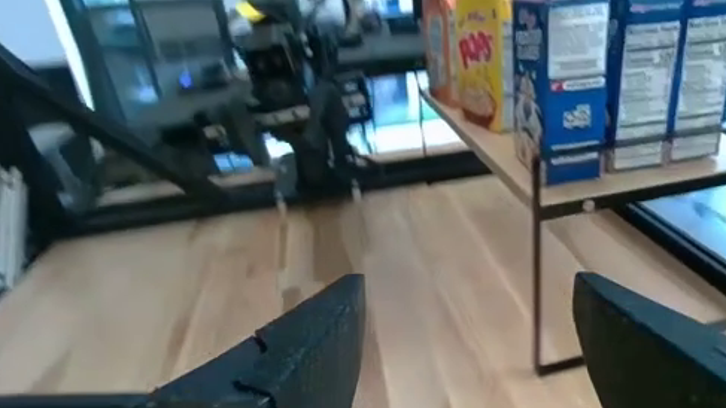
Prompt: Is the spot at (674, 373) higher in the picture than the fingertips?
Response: No.

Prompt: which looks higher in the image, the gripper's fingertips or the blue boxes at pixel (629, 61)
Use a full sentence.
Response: The blue boxes at pixel (629, 61) is higher in the image.

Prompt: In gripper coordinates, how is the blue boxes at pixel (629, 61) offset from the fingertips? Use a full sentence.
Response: The move that takes the tool tip to the blue boxes at pixel (629, 61), in its own frame, is 119 mm right, 35 mm up and 235 mm forward.

